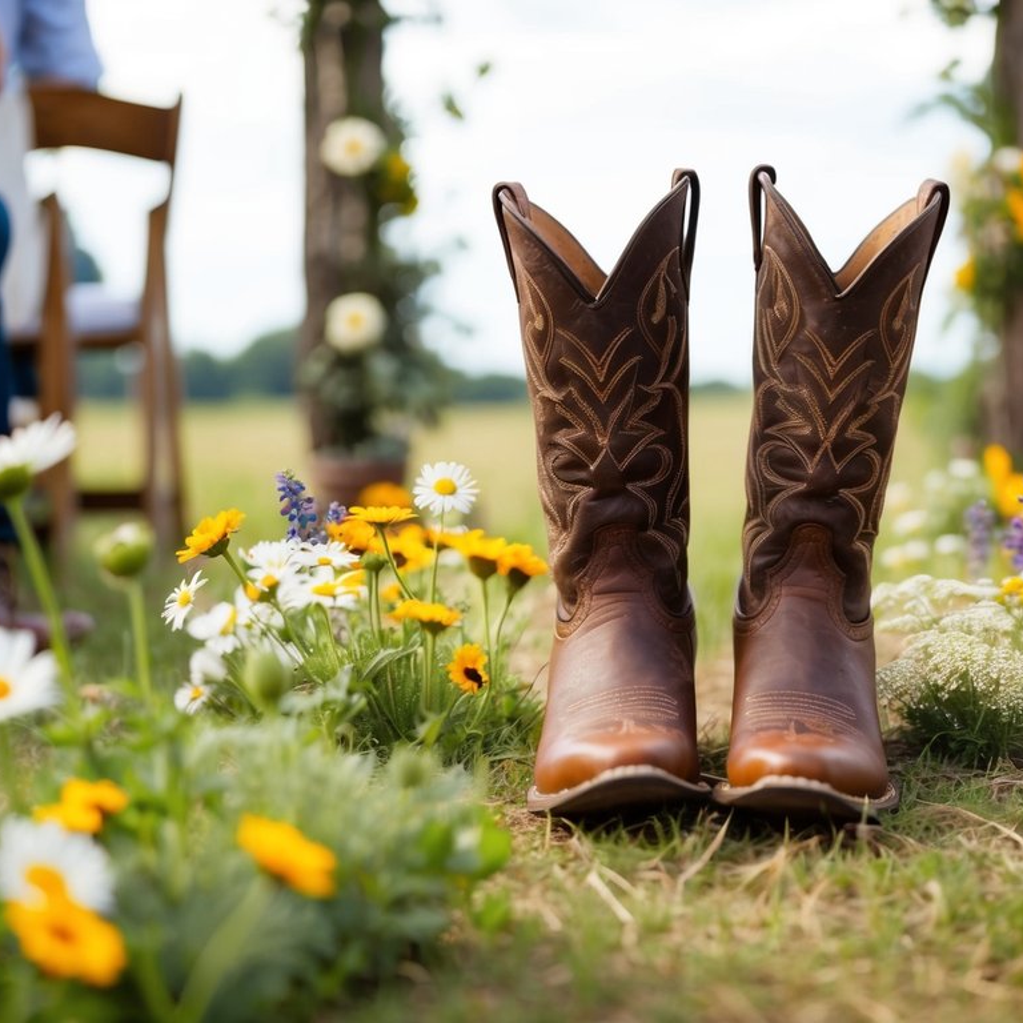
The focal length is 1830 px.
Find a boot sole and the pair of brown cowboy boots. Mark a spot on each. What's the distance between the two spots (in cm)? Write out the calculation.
Boot sole: at (617, 793), depth ≈ 100.5 cm
Pair of brown cowboy boots: at (649, 514), depth ≈ 113.6 cm
Difference across the image ≈ 15.4 cm
Depth difference = 113.6 - 100.5 = 13.1 cm
Distance = √(difference across the image² + depth difference²) = √(15.4² + 13.1²) = 20.2 cm
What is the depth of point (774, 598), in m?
1.133
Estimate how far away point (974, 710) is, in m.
1.166
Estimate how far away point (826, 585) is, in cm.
113.4
